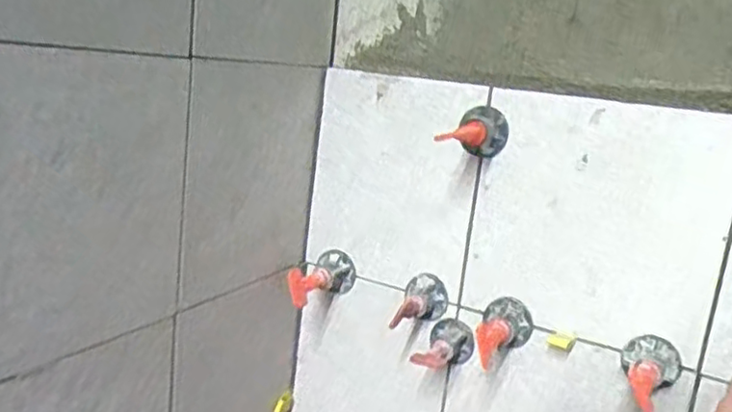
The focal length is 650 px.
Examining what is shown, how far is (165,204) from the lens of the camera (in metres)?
0.36

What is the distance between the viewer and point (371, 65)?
481mm

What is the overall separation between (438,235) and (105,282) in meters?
0.22

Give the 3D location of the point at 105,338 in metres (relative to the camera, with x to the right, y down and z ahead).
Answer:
(-0.136, 0.069, 0.340)

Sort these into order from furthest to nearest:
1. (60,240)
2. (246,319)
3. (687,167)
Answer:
(246,319)
(687,167)
(60,240)

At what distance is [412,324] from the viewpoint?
0.47 m

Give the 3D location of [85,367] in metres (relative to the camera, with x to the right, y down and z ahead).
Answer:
(-0.143, 0.082, 0.332)

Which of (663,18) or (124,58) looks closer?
(124,58)

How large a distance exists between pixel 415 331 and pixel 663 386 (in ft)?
0.53

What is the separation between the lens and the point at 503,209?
0.43 metres

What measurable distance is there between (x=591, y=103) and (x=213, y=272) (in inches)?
9.97

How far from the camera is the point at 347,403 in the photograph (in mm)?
514

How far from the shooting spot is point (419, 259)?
0.46 meters

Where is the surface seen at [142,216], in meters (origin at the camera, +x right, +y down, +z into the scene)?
(-0.119, 0.005, 0.346)

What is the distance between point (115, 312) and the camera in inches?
13.47

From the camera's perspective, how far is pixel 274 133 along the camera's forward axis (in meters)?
0.45

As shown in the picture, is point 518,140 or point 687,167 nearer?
point 687,167

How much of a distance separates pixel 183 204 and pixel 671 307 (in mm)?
293

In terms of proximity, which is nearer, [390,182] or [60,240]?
[60,240]

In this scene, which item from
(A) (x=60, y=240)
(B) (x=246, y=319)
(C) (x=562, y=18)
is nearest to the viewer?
(A) (x=60, y=240)

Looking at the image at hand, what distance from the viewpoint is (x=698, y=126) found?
1.206 feet

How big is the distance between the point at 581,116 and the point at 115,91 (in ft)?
0.87

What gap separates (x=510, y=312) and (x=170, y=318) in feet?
0.70
